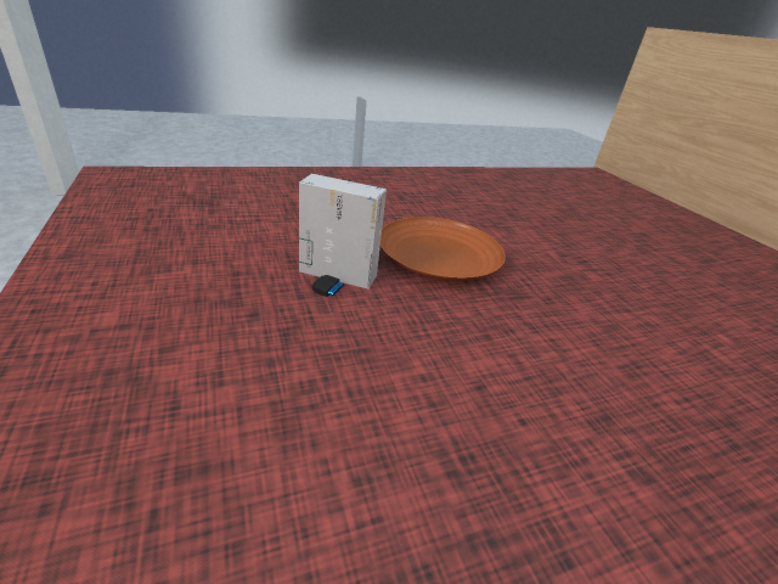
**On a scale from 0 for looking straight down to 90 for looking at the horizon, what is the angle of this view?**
56°

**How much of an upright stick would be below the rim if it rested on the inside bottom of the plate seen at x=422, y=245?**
1.8cm

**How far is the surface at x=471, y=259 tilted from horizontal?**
0°

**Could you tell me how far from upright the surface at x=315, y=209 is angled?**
0°

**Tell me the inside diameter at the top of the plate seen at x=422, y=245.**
17.1cm

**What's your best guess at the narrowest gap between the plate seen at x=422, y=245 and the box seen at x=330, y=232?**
2.2cm

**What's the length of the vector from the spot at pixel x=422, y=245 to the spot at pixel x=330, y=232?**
17.5cm

